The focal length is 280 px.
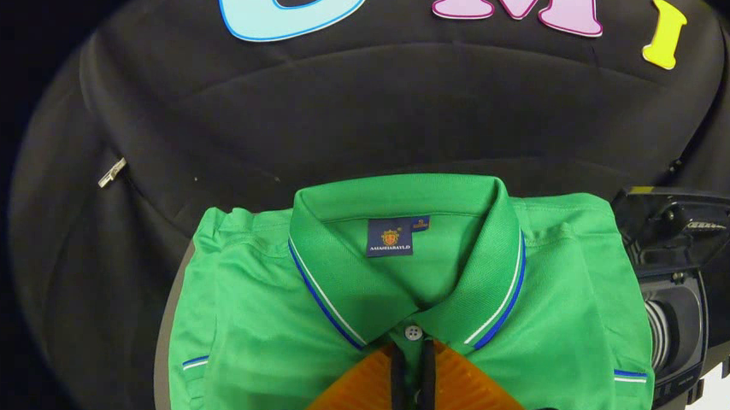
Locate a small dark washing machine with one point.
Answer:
(676, 319)

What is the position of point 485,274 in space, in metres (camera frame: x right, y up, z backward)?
(0.062, -0.041, -0.132)

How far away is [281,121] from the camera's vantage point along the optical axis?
61.1cm

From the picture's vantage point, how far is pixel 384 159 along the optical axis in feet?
2.290

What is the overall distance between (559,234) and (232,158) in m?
0.756

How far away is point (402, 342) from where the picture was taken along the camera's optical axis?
0.124 metres

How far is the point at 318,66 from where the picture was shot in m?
0.496

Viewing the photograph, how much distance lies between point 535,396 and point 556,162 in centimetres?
76.2

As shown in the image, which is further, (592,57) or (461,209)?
(592,57)

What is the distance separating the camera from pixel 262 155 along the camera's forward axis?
69.3cm

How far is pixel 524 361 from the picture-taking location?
10.3 centimetres

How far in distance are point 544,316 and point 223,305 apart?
0.697 ft

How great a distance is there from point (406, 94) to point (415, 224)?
477mm

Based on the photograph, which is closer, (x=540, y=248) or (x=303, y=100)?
(x=540, y=248)

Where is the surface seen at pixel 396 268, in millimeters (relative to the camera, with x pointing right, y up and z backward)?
(17, -42, -156)

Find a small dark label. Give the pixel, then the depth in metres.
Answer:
(389, 237), 0.166 metres

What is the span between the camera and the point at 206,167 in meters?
0.722

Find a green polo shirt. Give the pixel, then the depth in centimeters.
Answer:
[250,319], 16.2 centimeters

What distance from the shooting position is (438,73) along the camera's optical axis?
0.498 meters

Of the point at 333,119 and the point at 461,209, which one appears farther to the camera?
the point at 333,119
